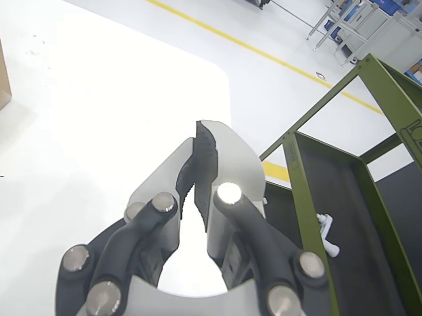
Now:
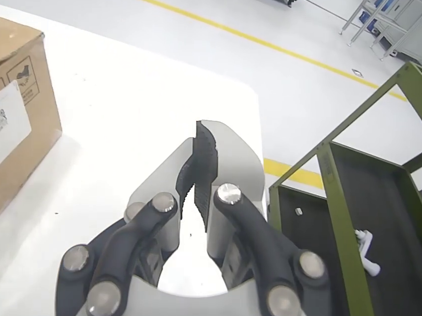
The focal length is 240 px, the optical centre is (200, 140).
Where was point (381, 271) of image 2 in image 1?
[340, 252]
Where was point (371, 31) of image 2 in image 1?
[334, 39]
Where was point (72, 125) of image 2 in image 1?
[26, 86]
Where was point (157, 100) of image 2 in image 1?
[123, 71]
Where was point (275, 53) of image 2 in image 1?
[246, 51]
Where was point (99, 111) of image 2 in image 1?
[58, 76]
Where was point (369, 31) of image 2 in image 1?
[332, 39]
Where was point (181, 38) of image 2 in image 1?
[153, 28]
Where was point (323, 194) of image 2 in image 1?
[287, 186]
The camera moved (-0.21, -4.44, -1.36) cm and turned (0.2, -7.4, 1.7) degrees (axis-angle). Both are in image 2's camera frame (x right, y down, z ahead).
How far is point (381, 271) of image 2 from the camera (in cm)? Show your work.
In image 1: (340, 252)
Lens distortion: too large to triangulate
Depth by eye ~ 59.3 cm
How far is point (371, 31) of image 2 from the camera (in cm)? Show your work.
In image 1: (334, 39)
Lens distortion: too large to triangulate
Depth by eye ~ 336.1 cm
